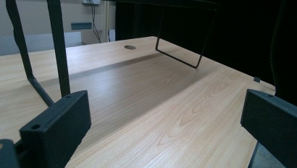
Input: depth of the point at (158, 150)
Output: 32.1 centimetres.
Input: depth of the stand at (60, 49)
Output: 25.5 centimetres.
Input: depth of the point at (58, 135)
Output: 6.3 centimetres.
